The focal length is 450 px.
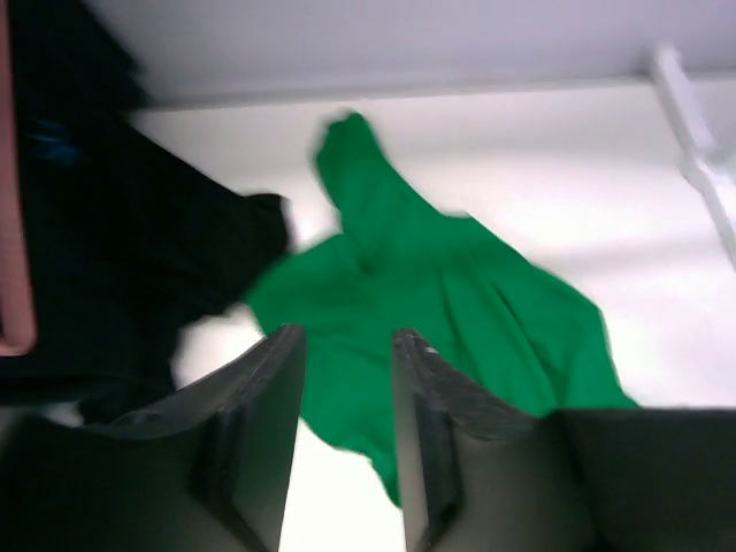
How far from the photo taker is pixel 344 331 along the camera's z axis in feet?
1.713

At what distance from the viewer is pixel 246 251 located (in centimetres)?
52.8

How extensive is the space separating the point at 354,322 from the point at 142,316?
232 millimetres

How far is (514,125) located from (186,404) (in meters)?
0.641

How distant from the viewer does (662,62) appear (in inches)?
24.69

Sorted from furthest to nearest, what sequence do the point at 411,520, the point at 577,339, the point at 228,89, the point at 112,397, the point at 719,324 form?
the point at 228,89
the point at 719,324
the point at 577,339
the point at 112,397
the point at 411,520

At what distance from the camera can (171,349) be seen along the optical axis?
1.642 ft

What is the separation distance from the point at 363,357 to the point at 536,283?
217 mm

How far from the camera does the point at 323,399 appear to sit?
0.506m

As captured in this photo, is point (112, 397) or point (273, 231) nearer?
point (112, 397)

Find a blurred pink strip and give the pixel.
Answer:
(12, 230)

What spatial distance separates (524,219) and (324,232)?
0.259 meters

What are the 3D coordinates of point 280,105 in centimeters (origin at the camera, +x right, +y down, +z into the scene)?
(-11.6, -24.8, 62.4)

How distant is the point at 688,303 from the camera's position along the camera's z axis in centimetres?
55.3

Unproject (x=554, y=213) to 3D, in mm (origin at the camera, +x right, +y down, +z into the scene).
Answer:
(250, -92, 585)

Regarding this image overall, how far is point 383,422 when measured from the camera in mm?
492

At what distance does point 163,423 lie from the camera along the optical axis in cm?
6.7

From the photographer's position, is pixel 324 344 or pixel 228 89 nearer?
pixel 324 344
